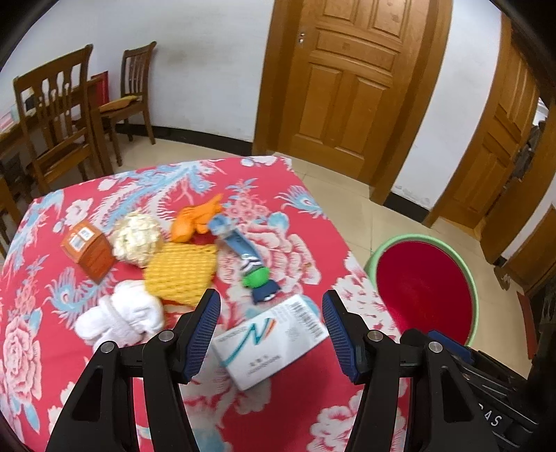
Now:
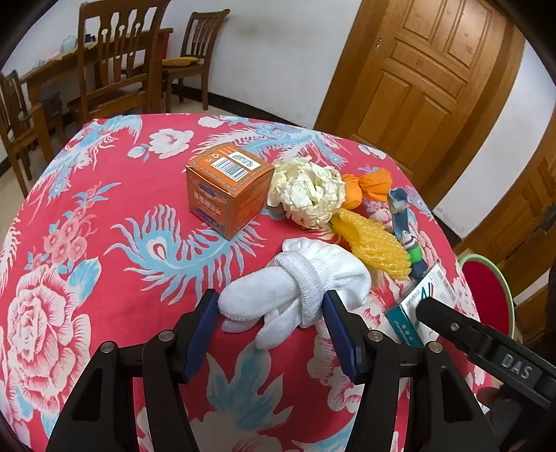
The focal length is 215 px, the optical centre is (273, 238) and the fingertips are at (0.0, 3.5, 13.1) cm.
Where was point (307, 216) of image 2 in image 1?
[131, 260]
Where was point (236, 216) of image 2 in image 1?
[89, 271]
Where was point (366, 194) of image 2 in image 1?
[196, 225]
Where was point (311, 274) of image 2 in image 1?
[110, 310]
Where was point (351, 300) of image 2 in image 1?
[149, 326]
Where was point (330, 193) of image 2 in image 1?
[139, 240]
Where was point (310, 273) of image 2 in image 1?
[109, 310]
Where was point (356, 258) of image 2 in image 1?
[149, 294]
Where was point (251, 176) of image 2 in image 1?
[86, 245]
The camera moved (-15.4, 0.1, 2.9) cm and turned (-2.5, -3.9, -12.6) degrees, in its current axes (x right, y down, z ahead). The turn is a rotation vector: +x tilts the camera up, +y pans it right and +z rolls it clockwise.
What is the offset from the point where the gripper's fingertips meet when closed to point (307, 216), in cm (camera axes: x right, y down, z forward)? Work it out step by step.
In image 1: (131, 260)
Lens distortion: too large to triangulate
Depth by eye ≈ 15.6 cm
Right of the camera = (x - centre x) × depth / focal length = (307 - 273) × 15.6 / 215 = 2.5 cm
Down from the camera = (y - centre y) × depth / focal length = (216 - 238) × 15.6 / 215 = -1.6 cm
Offset = (right, down, depth) - fingertips = (2.5, -1.6, 15.6) - (0.0, 3.5, 13.1) = (2.5, -5.1, 2.5) cm
Between the fingers? no
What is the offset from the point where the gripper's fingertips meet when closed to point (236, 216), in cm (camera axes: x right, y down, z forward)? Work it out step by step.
In image 1: (89, 271)
Lens distortion: too large to triangulate
Depth by eye ≈ 14.0 cm
Right of the camera = (x - centre x) × depth / focal length = (236 - 273) × 14.0 / 215 = -2.4 cm
Down from the camera = (y - centre y) × depth / focal length = (216 - 238) × 14.0 / 215 = -1.4 cm
Offset = (right, down, depth) - fingertips = (-2.4, -1.4, 14.0) - (0.0, 3.5, 13.1) = (-2.4, -4.9, 0.9) cm
Between the fingers? no
